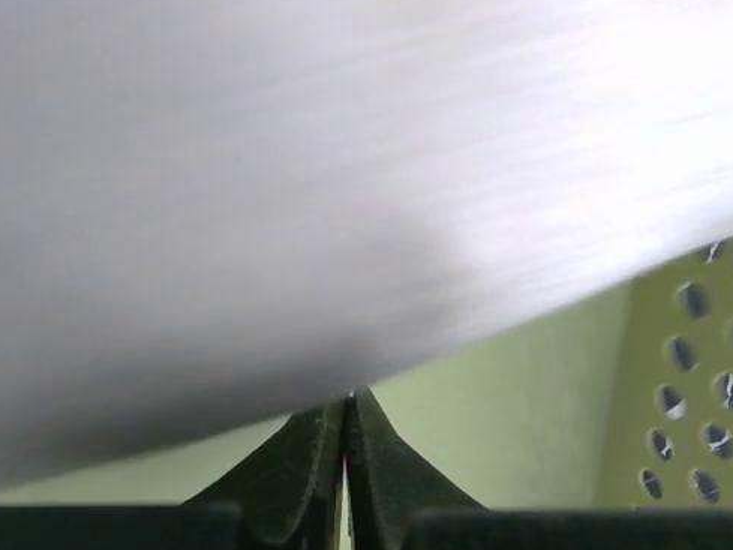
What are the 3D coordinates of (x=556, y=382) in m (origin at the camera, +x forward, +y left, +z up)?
(0.196, -0.058, -0.033)

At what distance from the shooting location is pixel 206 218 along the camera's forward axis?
116 millimetres

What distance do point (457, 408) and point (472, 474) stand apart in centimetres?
2.6

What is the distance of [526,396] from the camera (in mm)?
195

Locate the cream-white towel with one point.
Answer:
[179, 137]

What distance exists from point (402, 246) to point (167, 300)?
45 mm

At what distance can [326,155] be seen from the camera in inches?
4.58

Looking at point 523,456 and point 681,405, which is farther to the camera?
point 523,456

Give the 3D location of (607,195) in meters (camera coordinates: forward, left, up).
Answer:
(0.130, -0.048, 0.016)

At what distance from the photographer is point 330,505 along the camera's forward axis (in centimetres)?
7.6

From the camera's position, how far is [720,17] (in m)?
0.123

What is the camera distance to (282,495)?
0.260 ft

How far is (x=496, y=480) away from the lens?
204 millimetres

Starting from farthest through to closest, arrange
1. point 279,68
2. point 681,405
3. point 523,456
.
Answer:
1. point 523,456
2. point 681,405
3. point 279,68

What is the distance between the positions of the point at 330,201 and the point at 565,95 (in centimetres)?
4.8

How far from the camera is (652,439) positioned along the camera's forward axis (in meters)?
0.192

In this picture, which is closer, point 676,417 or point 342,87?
point 342,87

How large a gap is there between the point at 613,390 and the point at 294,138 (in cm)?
13.9
